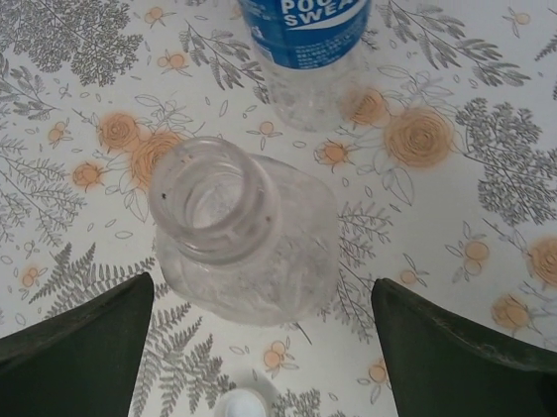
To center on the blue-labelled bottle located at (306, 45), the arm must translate right.
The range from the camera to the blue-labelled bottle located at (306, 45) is 171 millimetres.
